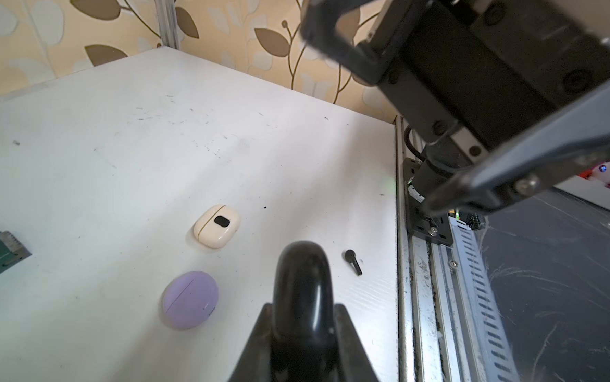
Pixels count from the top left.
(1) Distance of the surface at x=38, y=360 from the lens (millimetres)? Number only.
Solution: 186
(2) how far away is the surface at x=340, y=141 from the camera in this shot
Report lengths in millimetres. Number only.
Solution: 492
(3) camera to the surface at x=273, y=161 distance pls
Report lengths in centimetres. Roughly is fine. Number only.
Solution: 40
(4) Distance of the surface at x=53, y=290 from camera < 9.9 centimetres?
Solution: no
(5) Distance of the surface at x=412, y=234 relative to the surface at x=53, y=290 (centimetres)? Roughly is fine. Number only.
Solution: 43
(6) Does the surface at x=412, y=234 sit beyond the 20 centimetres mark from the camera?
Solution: yes
